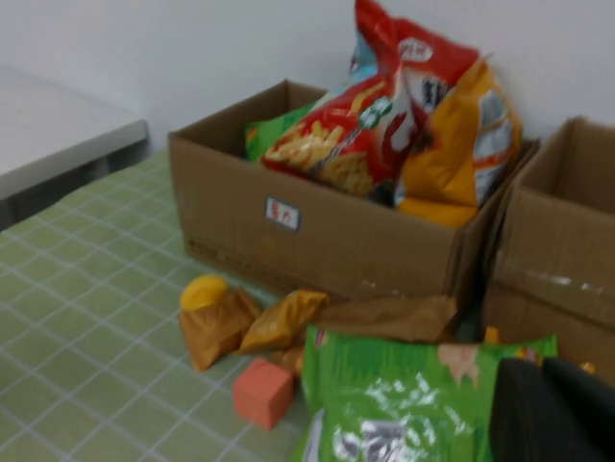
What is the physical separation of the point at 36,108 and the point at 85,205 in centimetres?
32.5

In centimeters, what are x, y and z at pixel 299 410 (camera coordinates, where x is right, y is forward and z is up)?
(-0.5, 49.3, -14.1)

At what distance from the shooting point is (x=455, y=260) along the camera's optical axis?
46.1 cm

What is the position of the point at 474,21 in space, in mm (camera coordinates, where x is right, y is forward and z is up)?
(169, 589, 222)

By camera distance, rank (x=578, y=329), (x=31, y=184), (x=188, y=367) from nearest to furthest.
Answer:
1. (x=578, y=329)
2. (x=188, y=367)
3. (x=31, y=184)

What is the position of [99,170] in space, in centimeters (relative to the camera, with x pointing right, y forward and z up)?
(-34.5, 98.0, 12.2)

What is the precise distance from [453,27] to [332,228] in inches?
10.23

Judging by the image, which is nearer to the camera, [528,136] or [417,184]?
[417,184]

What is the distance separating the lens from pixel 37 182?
2.823ft

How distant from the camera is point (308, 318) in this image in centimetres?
52.9

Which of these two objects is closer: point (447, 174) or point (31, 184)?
point (447, 174)

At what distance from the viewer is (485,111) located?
46.5 centimetres

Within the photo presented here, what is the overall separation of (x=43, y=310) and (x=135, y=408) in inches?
7.02

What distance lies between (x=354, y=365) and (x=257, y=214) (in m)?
0.19

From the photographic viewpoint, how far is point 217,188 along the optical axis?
23.03 inches

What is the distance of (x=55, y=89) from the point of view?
107.9 centimetres

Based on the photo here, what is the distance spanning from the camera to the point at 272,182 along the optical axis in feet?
1.75

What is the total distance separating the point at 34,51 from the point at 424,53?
815 millimetres

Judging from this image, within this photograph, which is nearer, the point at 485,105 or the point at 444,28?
the point at 485,105

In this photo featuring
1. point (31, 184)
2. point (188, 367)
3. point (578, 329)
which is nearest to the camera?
point (578, 329)

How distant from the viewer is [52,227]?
738 millimetres

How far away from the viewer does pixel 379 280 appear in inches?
20.25

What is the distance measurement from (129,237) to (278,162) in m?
0.27
